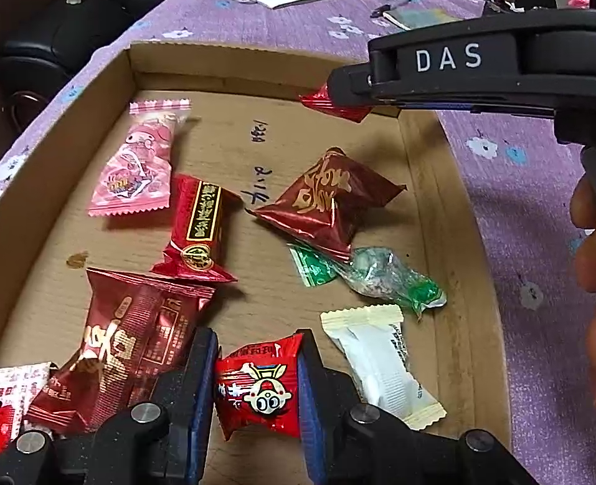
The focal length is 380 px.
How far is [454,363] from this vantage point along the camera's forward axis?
14.1cm

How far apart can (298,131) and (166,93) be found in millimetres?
102

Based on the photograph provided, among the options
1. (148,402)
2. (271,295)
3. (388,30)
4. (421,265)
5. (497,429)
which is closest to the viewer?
(148,402)

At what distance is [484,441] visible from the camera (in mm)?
69

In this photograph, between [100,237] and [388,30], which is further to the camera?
[388,30]

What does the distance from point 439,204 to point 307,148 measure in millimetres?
84

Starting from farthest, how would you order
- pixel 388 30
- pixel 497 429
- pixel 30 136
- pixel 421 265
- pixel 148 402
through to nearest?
pixel 388 30 > pixel 30 136 > pixel 421 265 > pixel 497 429 > pixel 148 402

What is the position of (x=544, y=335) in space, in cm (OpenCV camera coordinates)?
(13.1, 4.8, 16.6)

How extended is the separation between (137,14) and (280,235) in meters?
1.410

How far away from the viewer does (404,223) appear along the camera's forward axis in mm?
197

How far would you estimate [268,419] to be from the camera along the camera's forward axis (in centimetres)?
10.6

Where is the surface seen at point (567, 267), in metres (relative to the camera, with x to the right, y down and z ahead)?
(0.169, 0.015, 0.196)

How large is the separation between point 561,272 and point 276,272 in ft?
0.569

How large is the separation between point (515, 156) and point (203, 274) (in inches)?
9.62

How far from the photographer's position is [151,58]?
233 millimetres

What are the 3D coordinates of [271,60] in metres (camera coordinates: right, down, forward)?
(-0.015, -0.121, 0.234)

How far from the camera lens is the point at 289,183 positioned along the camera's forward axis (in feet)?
0.664

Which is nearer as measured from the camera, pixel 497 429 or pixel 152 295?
pixel 497 429

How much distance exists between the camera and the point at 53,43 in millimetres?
841

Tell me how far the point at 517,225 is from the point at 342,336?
0.146 metres

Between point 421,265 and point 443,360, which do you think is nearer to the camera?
point 443,360

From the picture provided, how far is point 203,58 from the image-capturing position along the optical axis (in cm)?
23.4

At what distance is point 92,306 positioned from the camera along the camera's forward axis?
124mm
